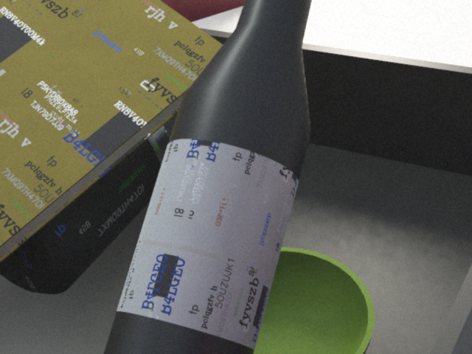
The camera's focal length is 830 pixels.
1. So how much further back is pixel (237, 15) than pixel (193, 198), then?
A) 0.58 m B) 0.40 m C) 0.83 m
B
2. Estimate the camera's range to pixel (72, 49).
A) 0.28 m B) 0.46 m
B
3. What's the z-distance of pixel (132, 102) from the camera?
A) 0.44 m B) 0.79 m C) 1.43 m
A
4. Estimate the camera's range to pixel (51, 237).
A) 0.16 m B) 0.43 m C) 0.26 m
B
